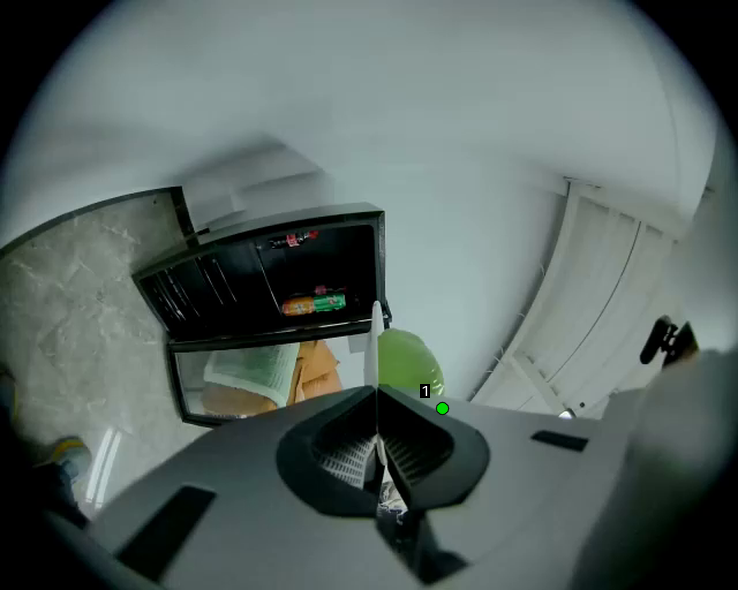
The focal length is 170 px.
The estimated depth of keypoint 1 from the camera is 0.065 metres.
